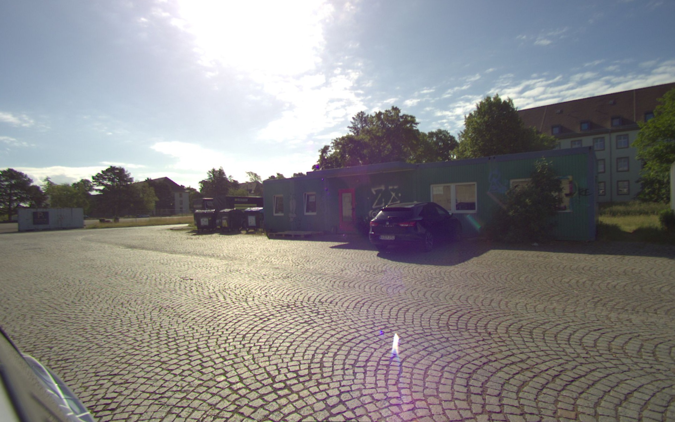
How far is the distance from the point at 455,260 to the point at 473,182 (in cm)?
548

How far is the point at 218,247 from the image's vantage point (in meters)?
14.4

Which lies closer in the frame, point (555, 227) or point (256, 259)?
point (256, 259)

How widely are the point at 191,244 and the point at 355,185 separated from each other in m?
8.16

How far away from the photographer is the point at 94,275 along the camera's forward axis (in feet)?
27.6

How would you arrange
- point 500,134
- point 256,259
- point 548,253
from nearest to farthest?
point 548,253 → point 256,259 → point 500,134

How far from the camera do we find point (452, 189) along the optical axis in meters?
13.9

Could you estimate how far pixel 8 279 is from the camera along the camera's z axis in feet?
27.5

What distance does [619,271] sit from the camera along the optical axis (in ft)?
22.4

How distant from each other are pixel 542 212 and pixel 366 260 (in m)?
5.81

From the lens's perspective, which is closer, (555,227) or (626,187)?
(555,227)

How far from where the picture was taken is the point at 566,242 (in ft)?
36.8

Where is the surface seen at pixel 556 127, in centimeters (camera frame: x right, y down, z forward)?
(3847, -1378, 6027)

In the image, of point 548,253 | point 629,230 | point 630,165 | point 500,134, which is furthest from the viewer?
point 630,165

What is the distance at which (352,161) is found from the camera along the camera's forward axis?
40.0 meters

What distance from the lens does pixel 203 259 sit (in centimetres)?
1122

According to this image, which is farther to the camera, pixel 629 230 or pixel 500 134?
pixel 500 134

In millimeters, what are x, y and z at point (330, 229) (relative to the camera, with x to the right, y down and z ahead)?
(-71, 947, 17569)

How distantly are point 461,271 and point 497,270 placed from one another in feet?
2.45

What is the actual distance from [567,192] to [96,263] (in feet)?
49.8

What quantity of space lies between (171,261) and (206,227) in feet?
42.5

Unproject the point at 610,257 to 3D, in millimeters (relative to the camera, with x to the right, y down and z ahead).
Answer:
(6515, 1095, 8225)

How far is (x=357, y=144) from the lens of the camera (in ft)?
140
